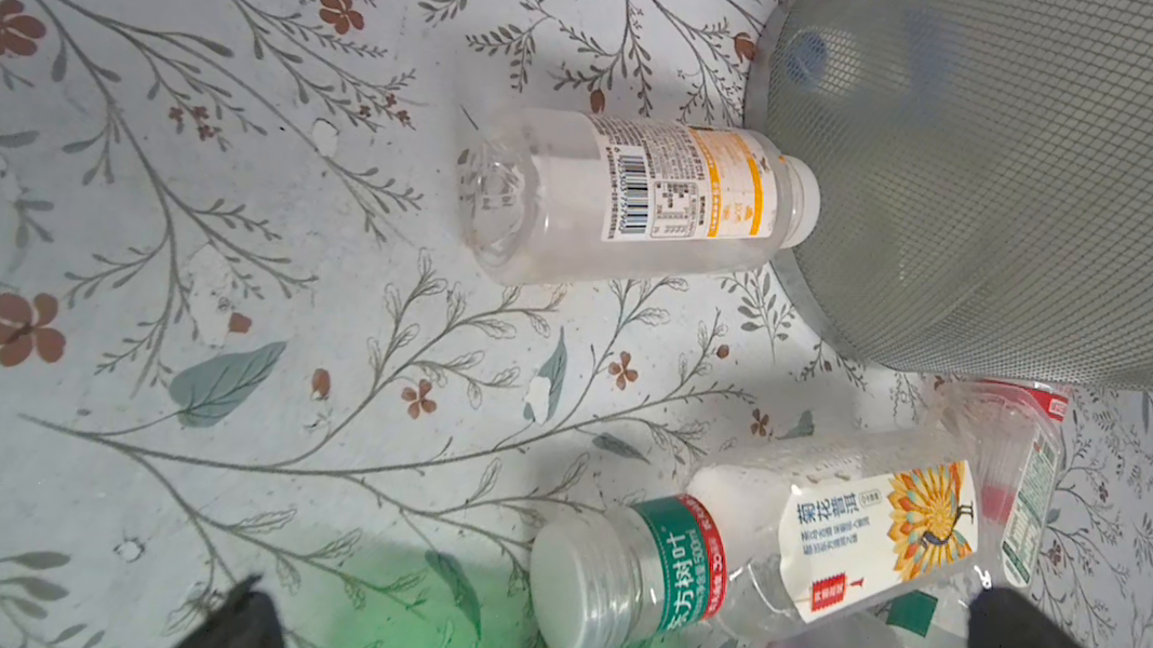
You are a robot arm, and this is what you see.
If the sunflower-label bottle at (799, 530) were turned to face toward the white-labelled bottle at (590, 198), which way would it face in the image, right or left? left
Between the claim that the sunflower-label bottle at (799, 530) is further left than the white-labelled bottle at (590, 198) and the claim that the white-labelled bottle at (590, 198) is further left than the sunflower-label bottle at (799, 530), which is correct, the first claim or the second claim? the second claim
Plotting raw top-origin pixel (x, y) centers on a standard y-up chart, which point sits nearer the chart's top, the white-labelled bottle at (590, 198) or the sunflower-label bottle at (799, 530)? the sunflower-label bottle
